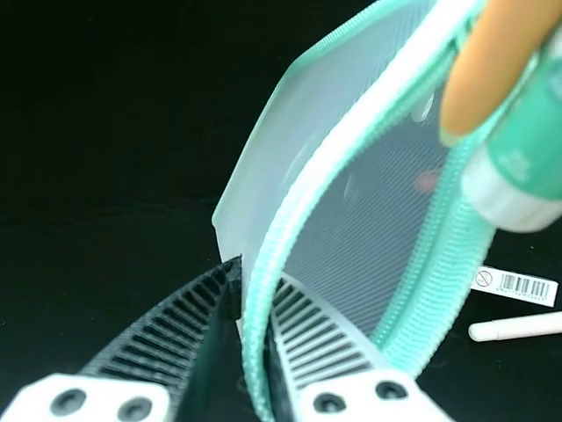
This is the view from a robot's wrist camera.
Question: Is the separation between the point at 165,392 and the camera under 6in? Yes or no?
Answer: Yes.

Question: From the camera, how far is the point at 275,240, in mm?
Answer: About 98mm.

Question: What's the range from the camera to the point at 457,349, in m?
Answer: About 0.273m.

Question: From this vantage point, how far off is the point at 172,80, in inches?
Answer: About 12.5in.

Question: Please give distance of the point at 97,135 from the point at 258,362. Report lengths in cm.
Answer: About 28.6cm.

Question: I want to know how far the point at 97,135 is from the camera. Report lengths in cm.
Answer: About 32.9cm.

